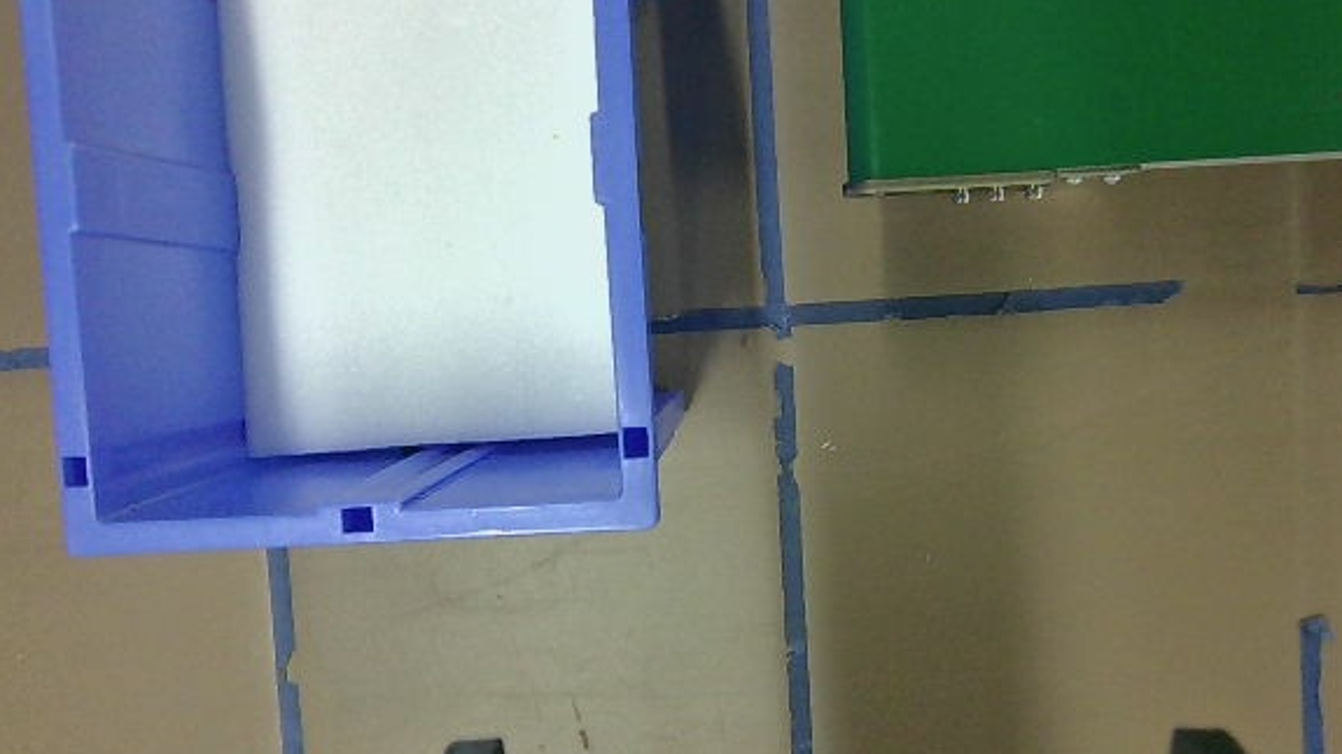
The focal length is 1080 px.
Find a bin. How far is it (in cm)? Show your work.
Pixel: (635, 278)
Edge pixels: (39, 190), (637, 152)
Span in the image = sqrt((637 - 39)^2 + (190 - 152)^2) = 599 px
Actual span: about 19.9 cm
Depth = focal length * actual span / span in the image = 1080 * 19.9 / 599 = 35.9 cm
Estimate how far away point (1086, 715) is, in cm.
50.1
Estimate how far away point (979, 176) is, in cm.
41.4
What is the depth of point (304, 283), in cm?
45.6
